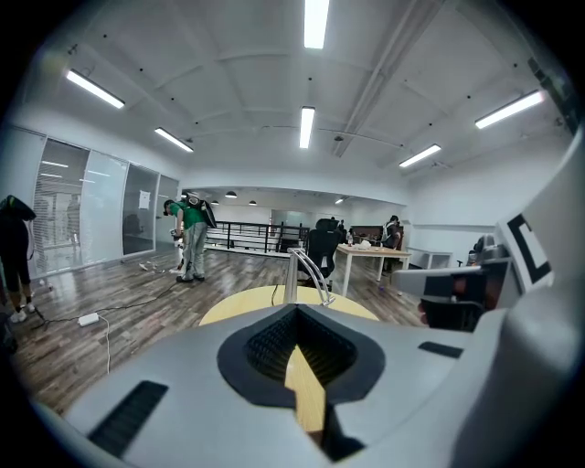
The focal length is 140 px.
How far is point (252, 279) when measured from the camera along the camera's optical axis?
7.794 ft

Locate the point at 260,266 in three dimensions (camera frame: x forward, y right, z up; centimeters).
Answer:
(310.3, -78.6, -72.6)

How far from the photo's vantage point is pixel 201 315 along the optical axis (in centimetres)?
120.0

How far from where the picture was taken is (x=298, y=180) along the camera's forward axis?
12.882 ft

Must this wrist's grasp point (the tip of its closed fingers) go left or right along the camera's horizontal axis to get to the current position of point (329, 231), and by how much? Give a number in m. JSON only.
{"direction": "right", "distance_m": 0.439}

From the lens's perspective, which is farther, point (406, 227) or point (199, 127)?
point (406, 227)

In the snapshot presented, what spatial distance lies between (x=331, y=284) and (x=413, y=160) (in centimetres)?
331.6

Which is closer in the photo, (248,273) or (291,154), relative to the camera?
(248,273)

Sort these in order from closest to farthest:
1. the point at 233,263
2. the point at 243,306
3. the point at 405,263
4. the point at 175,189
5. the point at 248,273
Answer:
the point at 243,306
the point at 405,263
the point at 248,273
the point at 233,263
the point at 175,189

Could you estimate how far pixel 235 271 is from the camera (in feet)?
8.657

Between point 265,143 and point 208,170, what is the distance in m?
2.081

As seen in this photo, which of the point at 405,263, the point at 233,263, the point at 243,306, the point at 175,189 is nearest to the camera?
the point at 243,306

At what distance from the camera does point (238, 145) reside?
3781 mm

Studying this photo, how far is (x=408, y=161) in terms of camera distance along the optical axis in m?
2.446

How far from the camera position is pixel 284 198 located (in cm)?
537.1

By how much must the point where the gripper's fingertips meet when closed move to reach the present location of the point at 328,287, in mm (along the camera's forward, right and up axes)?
(2030, 539, -801)

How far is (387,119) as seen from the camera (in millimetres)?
2066

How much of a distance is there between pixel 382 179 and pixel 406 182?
101.3 centimetres

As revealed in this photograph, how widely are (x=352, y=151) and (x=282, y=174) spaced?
216.8cm

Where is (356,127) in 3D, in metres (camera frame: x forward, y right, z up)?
(2.485, 1.386, 2.415)

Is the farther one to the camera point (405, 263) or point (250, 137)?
point (250, 137)

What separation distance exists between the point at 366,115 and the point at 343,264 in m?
3.719

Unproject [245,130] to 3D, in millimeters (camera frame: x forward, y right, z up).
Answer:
(3132, -1353, 2873)

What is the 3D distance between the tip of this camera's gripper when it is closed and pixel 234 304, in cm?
50.2

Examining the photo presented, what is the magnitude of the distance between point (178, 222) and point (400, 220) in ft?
20.464

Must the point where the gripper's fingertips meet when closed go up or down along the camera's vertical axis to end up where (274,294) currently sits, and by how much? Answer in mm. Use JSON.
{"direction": "down", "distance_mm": 226}

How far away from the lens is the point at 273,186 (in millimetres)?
3956
